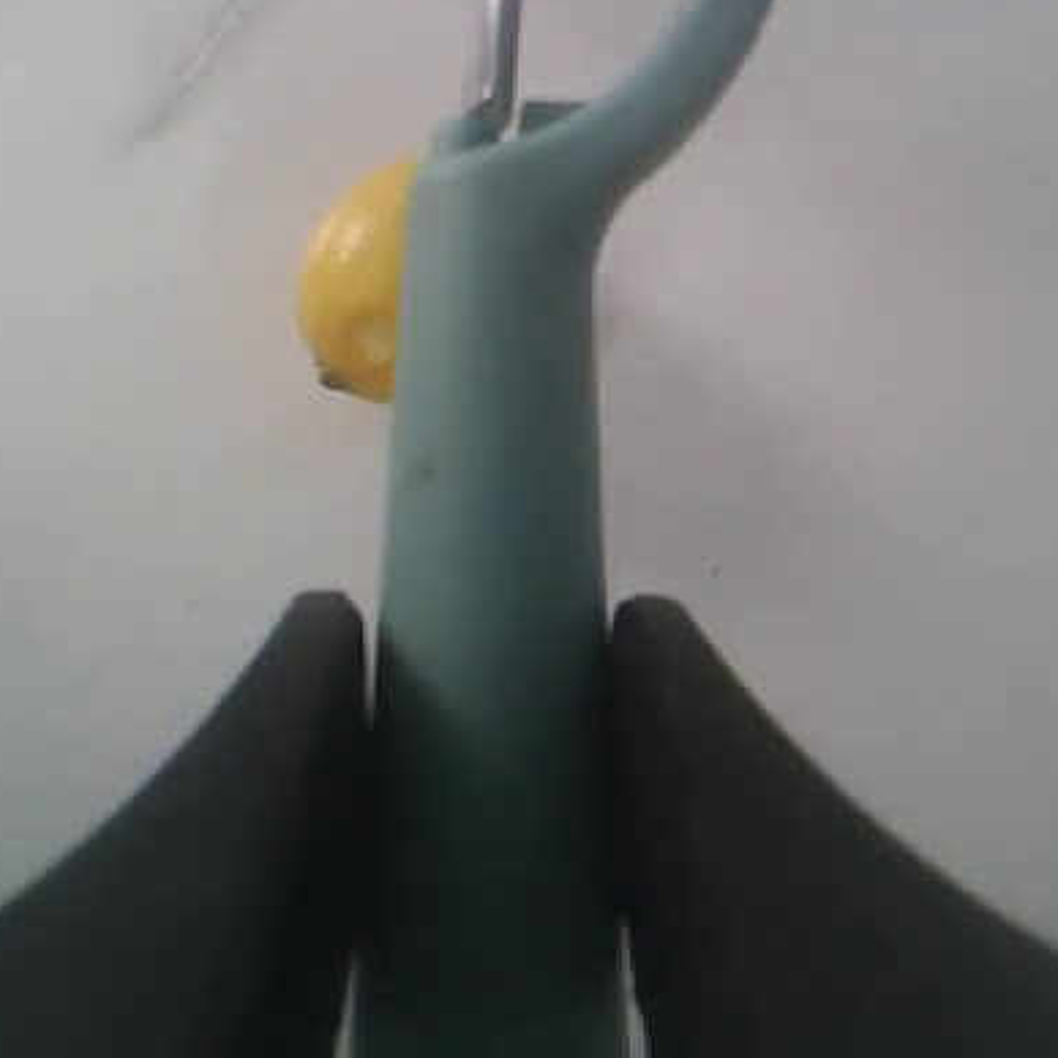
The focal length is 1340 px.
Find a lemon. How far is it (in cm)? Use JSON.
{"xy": [347, 301], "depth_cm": 31.7}
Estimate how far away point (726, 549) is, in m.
0.361
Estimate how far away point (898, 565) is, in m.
0.359
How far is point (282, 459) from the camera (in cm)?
36.8
